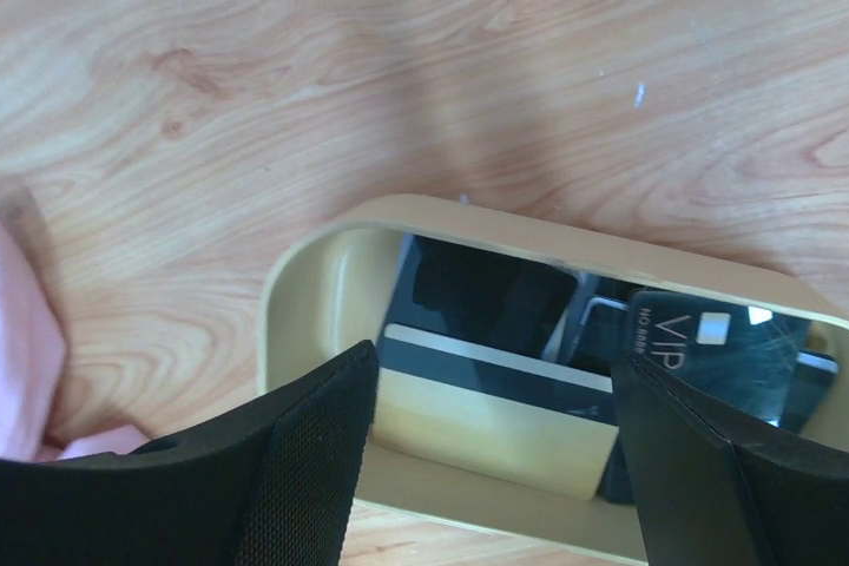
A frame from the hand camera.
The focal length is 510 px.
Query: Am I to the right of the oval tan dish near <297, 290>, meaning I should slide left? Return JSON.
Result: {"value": true}
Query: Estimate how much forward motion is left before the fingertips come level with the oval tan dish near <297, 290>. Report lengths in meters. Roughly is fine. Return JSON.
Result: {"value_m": 0.02}
